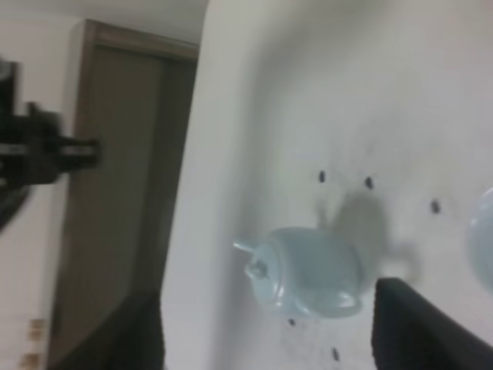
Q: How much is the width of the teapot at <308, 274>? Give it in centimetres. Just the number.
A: 9.3
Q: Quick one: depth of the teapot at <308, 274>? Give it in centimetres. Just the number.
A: 34.4
